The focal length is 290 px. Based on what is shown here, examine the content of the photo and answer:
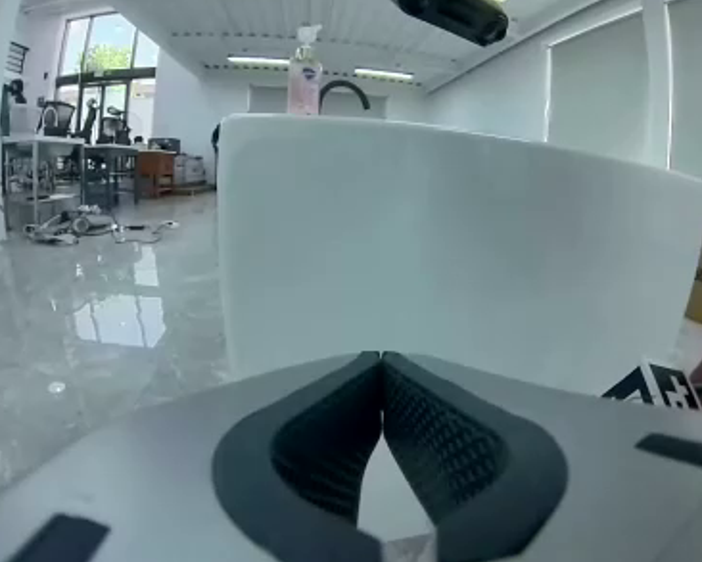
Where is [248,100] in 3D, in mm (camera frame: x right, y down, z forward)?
(-2078, -3362, 4727)

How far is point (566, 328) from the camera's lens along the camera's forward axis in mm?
258

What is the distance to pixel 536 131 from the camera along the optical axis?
3105 mm

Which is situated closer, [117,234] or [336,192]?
[336,192]

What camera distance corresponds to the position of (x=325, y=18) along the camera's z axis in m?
3.103

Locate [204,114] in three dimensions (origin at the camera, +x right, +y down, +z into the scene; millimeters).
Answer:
(-2963, -3084, 4723)

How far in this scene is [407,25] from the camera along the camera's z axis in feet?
10.328

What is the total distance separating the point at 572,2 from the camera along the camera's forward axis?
1.710m

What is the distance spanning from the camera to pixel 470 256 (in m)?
0.217

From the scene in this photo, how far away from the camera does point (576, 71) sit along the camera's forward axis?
226.3 cm

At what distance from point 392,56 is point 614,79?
365.5 centimetres

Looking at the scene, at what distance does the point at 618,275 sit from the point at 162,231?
272.2cm

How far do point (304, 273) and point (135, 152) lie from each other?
439.6 centimetres

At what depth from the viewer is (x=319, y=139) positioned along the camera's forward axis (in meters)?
0.177

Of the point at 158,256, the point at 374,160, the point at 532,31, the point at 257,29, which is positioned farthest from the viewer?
the point at 257,29

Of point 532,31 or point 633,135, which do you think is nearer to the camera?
point 633,135

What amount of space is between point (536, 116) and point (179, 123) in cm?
630.3

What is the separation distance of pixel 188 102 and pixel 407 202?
638.7 centimetres

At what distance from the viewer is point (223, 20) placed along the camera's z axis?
312.6 cm

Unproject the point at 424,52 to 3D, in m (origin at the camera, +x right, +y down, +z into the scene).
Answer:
(1.296, -4.038, 4.007)

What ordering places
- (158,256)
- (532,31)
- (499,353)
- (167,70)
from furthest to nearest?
(167,70) > (532,31) > (158,256) > (499,353)

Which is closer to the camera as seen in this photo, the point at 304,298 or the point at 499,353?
the point at 304,298

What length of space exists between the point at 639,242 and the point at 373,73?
17.987 feet
